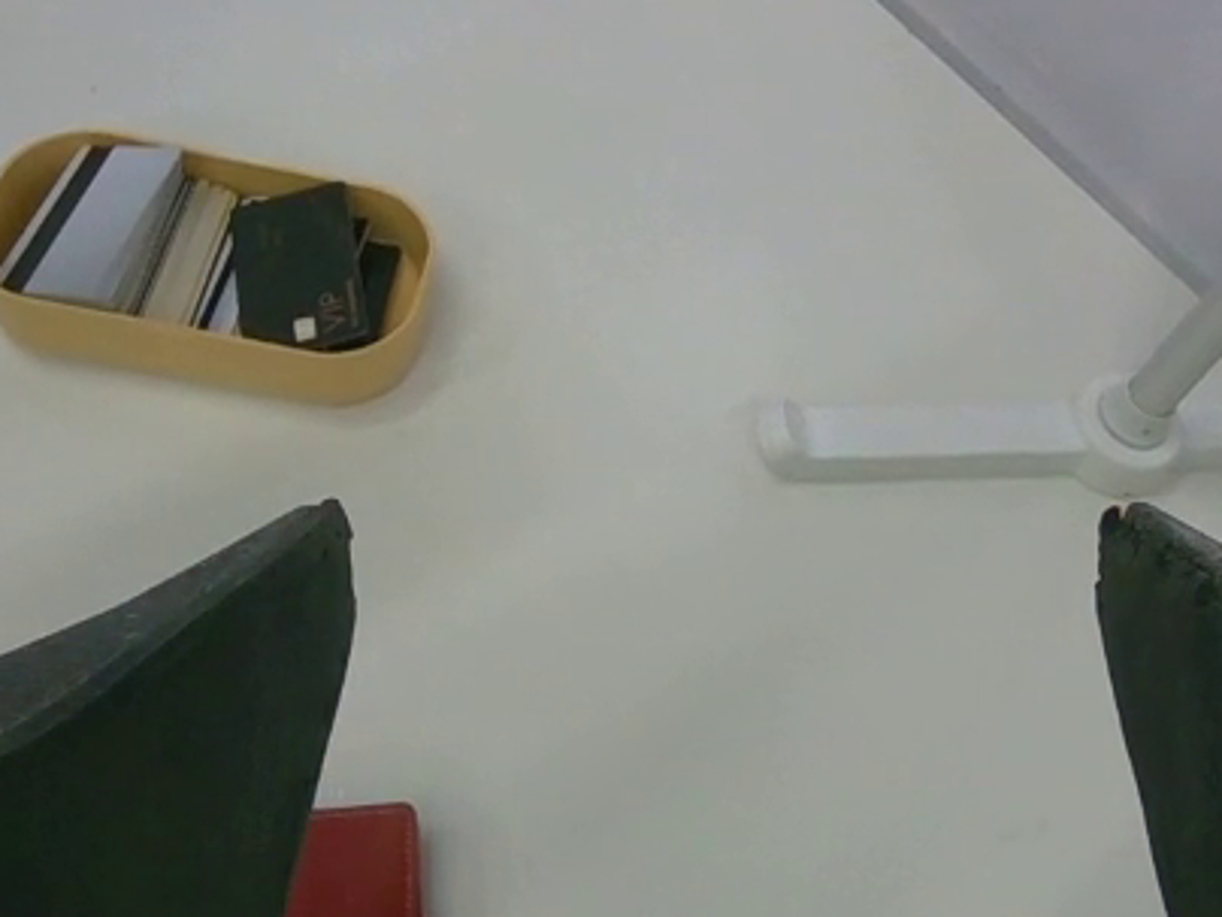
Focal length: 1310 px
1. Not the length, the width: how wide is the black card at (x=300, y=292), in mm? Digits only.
53
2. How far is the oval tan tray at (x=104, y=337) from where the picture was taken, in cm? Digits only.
54.5
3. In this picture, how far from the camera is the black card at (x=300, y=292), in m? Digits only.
0.566
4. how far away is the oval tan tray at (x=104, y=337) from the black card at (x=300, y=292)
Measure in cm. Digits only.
8.1
